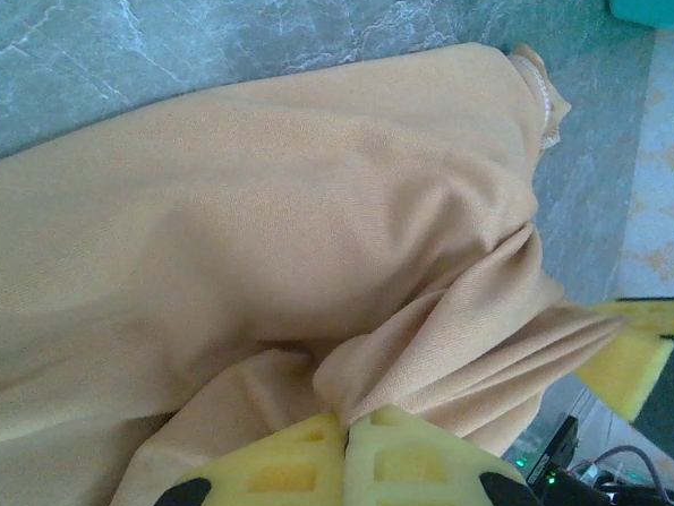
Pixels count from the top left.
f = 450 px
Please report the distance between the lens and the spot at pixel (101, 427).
Roughly 12cm.
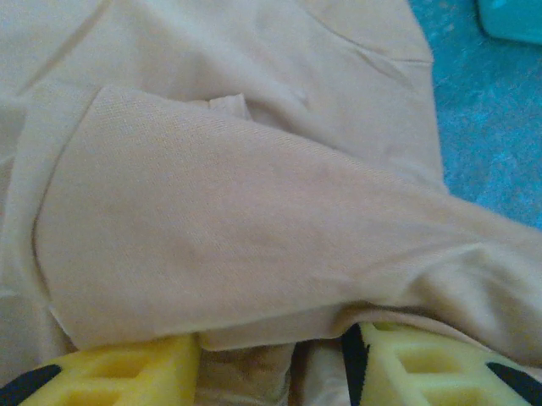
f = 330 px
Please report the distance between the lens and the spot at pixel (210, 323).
Roughly 8cm.
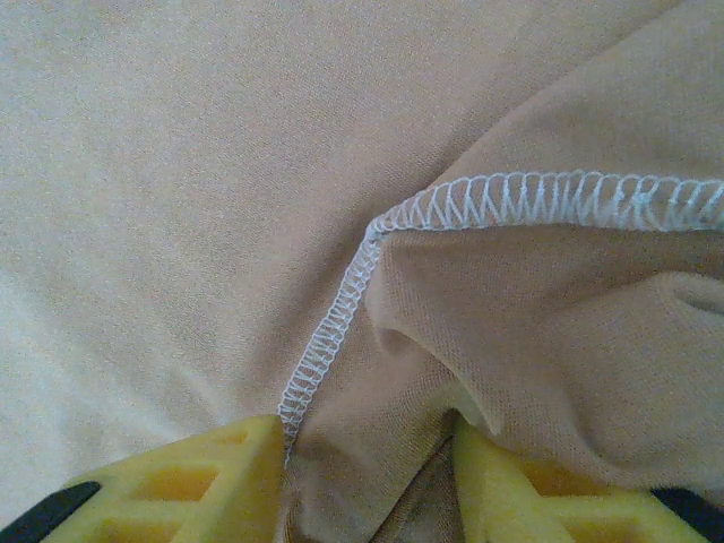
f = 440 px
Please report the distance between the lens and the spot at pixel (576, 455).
Roughly 7cm.
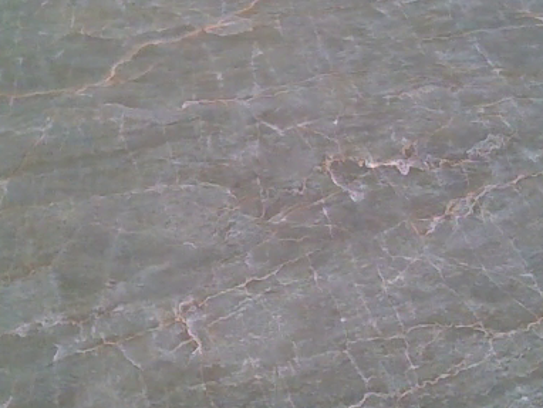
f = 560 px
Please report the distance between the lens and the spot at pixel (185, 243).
Roughly 22cm.
